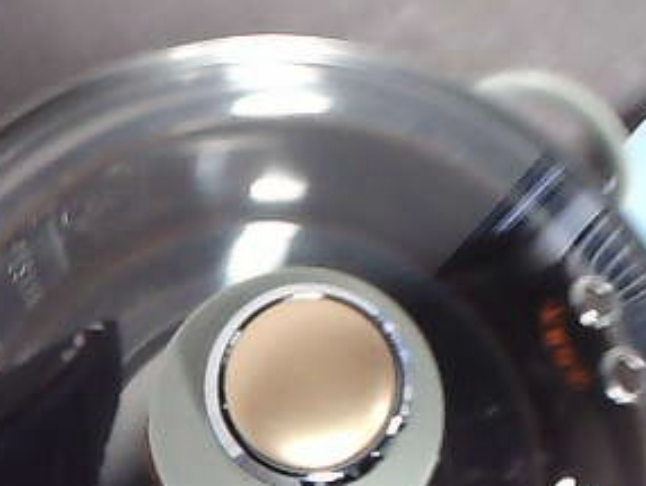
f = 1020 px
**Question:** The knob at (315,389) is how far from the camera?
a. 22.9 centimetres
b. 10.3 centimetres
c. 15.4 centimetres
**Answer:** a

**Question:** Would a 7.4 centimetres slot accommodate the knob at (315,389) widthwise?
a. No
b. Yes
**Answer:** b

